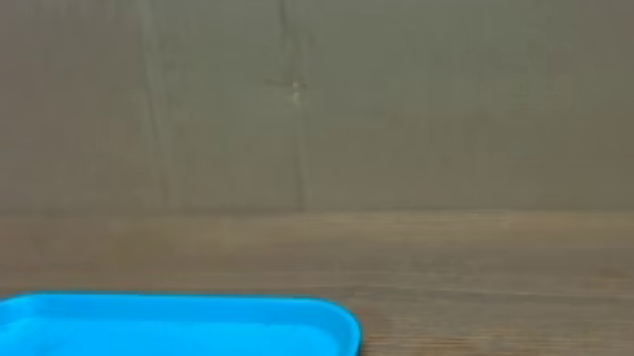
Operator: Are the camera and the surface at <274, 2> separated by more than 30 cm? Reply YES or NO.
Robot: YES
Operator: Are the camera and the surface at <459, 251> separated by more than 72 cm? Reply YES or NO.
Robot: NO
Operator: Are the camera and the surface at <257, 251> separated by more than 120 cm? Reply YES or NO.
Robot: NO
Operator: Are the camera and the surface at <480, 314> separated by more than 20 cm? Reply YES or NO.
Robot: YES
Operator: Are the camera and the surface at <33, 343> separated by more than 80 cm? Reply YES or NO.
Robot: NO
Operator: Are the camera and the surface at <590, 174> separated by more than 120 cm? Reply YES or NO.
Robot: NO
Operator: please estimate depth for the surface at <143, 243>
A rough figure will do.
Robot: 62 cm
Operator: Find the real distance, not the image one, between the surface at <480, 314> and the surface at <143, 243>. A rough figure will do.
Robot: 34 cm
